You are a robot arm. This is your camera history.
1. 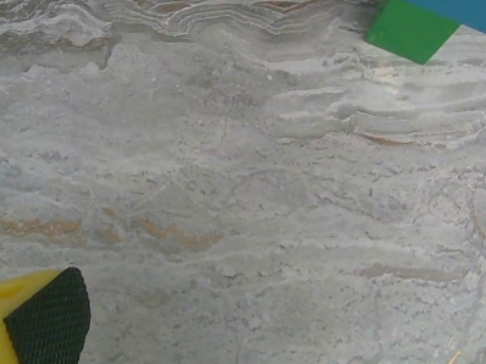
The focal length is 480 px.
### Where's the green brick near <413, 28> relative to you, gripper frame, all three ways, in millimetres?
54 millimetres to the right, then 15 millimetres up, then 141 millimetres forward

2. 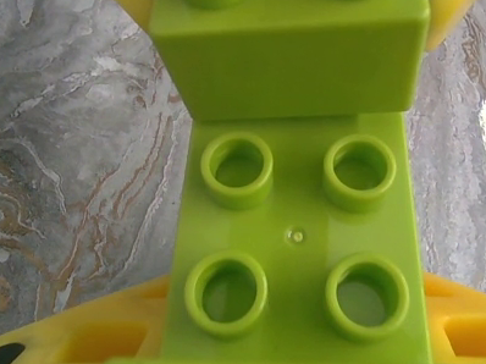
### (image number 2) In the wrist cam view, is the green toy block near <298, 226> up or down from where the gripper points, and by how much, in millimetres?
32 millimetres up

